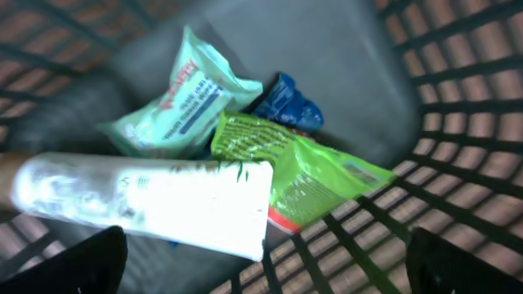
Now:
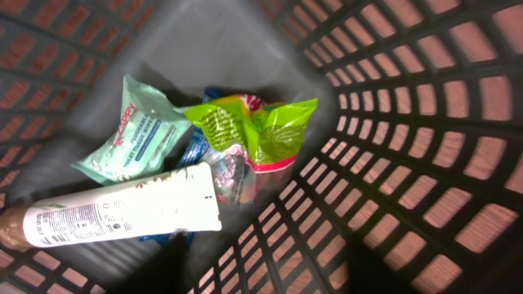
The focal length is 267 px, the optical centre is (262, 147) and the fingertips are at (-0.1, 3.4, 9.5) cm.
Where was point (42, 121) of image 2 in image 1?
[85, 46]
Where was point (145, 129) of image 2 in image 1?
[202, 95]
